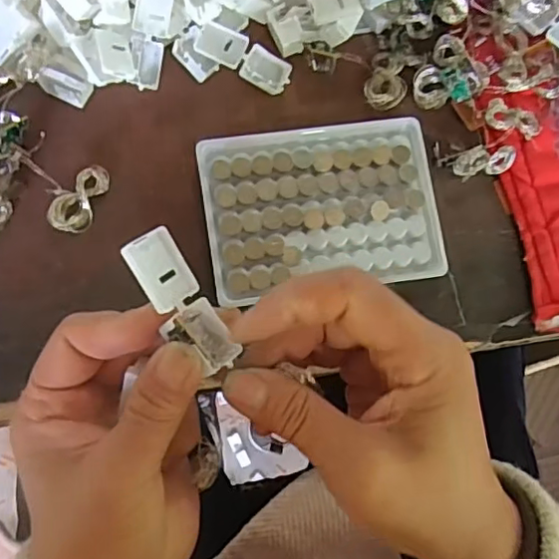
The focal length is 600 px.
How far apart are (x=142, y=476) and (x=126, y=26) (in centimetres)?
24.2

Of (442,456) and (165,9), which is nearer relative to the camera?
(442,456)

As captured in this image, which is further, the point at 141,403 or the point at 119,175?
the point at 119,175

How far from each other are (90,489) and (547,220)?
0.944ft

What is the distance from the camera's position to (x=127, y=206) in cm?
34.1

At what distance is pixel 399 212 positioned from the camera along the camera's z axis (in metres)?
0.345

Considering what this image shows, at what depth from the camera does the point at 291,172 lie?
0.340 m

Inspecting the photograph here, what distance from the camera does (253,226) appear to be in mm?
334

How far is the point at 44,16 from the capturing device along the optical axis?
0.321 metres

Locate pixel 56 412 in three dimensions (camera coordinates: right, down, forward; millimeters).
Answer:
(-84, 50, 228)

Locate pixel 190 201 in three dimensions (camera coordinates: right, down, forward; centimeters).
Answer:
(-5.0, -4.4, 34.4)

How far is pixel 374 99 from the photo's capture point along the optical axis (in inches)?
14.05

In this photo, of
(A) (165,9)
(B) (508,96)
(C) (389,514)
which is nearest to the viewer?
(C) (389,514)

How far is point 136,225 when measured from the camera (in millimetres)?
340

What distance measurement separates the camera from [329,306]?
0.201m

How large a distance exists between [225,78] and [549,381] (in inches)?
32.23

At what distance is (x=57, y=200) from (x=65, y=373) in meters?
0.130

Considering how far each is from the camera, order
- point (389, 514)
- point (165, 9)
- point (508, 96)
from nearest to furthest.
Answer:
point (389, 514) < point (165, 9) < point (508, 96)

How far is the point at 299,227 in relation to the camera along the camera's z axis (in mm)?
337

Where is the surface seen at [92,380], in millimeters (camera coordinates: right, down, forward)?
(-74, 40, 239)

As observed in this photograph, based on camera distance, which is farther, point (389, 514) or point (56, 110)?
point (56, 110)

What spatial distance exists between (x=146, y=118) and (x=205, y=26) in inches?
2.41

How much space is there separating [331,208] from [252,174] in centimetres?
4.8
